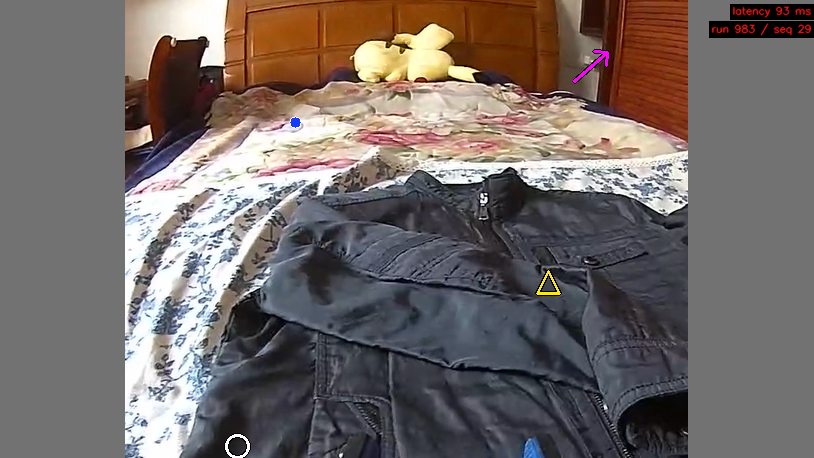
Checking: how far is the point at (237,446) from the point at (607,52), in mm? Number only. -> 1845
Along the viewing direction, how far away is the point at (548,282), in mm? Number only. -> 389
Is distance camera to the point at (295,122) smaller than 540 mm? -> Nope.
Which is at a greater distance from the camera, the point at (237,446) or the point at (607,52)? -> point at (607,52)
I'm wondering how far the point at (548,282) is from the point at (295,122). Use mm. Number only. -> 1084
